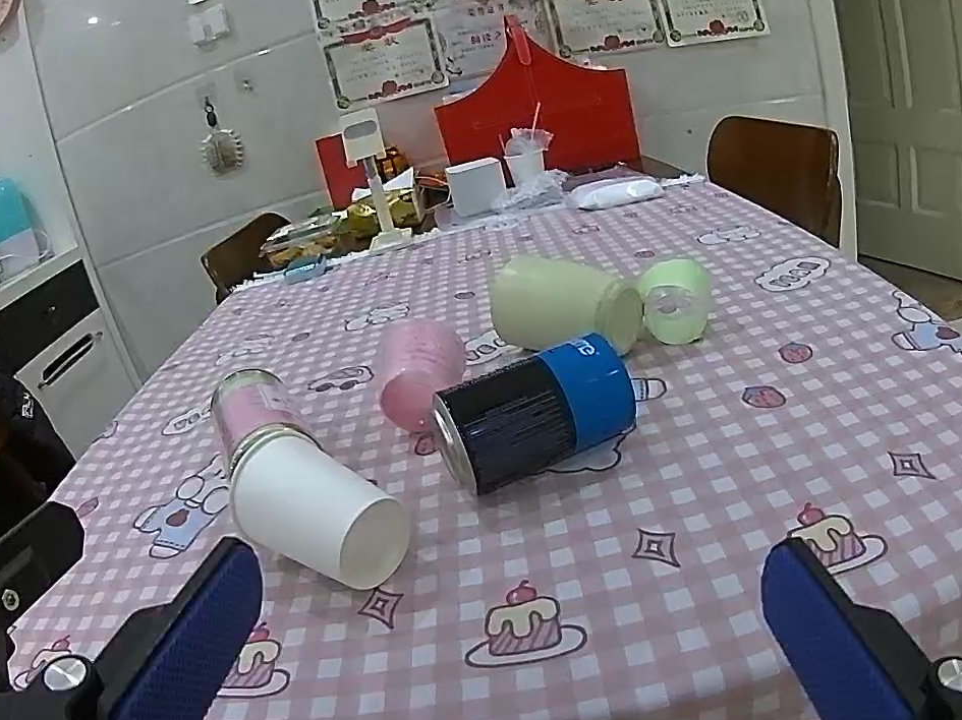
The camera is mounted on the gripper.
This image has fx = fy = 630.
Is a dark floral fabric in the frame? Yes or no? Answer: no
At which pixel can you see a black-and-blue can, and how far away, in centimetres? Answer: (538,411), 35 cm
